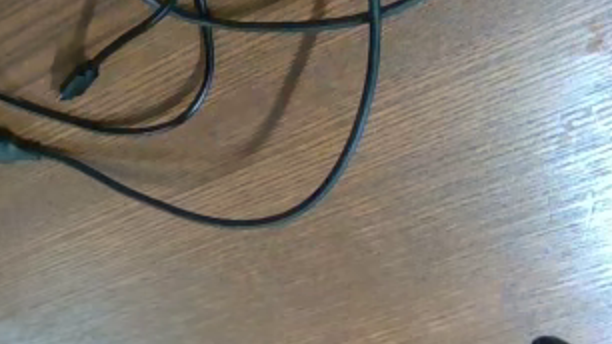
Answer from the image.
Q1. how far away is the point at (293, 161) from the camera in this shot
A1. 27.3 centimeters

Q2. Kindly provide the distance between the point at (559, 261) and the point at (503, 311).
A2. 3.3 centimeters

Q3. Work out how far the point at (179, 23) is from the camera's viewpoint.
A3. 24.7 centimeters

Q4. Along the viewing direction, how far away is the point at (415, 73)?
A4. 25.6 centimeters

